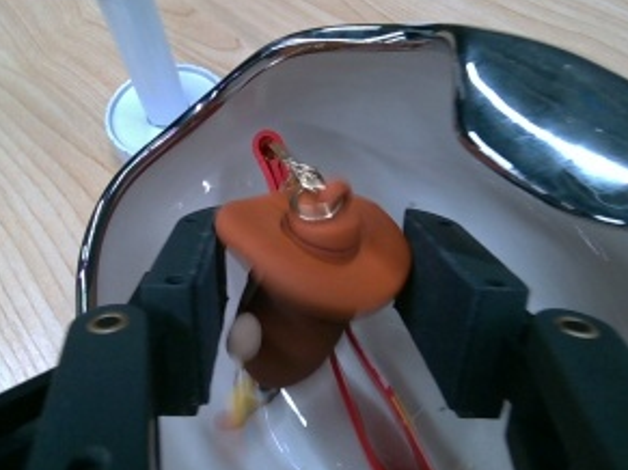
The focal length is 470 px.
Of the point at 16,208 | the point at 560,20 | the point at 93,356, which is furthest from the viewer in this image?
the point at 560,20

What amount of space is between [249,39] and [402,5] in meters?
0.085

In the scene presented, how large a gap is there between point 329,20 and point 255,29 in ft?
0.131

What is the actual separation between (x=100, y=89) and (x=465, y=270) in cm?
22.3

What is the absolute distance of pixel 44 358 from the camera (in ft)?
0.566

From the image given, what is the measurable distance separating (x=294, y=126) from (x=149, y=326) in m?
0.063

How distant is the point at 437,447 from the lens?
152 mm

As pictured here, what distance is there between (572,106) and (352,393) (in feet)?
0.394

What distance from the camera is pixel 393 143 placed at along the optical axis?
5.12 inches

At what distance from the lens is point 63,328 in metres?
0.178

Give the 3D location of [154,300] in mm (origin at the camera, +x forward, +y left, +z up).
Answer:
(73, 26, -11)

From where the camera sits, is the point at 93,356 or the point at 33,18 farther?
the point at 33,18

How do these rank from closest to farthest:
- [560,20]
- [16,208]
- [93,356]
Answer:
[93,356], [16,208], [560,20]

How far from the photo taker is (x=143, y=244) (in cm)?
10.1

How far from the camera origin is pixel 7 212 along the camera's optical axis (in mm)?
203

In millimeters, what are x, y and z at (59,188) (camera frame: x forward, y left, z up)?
(208, 119, 22)

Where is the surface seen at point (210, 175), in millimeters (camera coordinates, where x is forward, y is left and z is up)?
(114, 26, 15)

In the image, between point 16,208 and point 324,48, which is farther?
point 16,208

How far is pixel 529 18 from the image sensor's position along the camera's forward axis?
0.820 ft

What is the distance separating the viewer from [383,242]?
0.096m

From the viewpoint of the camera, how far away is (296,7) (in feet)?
0.850

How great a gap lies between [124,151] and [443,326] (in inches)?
6.91

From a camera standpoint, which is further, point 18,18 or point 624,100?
point 18,18
